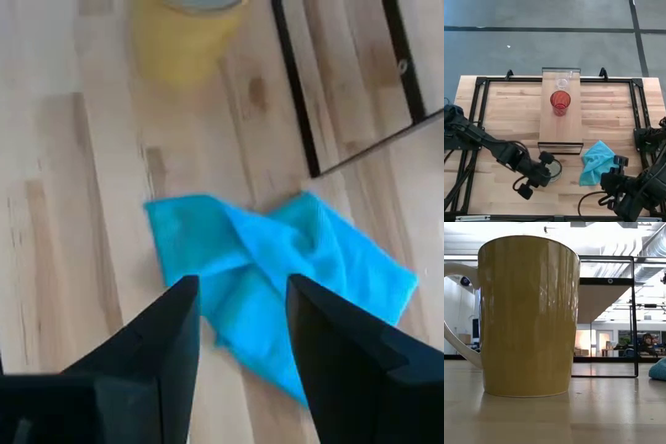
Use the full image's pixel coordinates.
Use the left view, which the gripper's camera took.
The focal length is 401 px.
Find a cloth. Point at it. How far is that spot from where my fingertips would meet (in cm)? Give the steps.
Where the fingertips would meet: pixel (247, 290), depth ≈ 10.9 cm
Cloth: pixel (270, 278), depth ≈ 33.4 cm
Forward = object depth - fingertip depth = 33.4 - 10.9 = 22.5 cm
Right of the fingertips ≈ 4.1 cm
Down from the fingertips ≈ 2.8 cm
Distance = sqrt(forward^2 + right^2 + down^2) = sqrt(22.5^2 + 4.1^2 + 2.8^2) = 23.0 cm
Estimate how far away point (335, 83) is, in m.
0.39
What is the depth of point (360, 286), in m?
0.35
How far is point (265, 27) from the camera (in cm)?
38.4
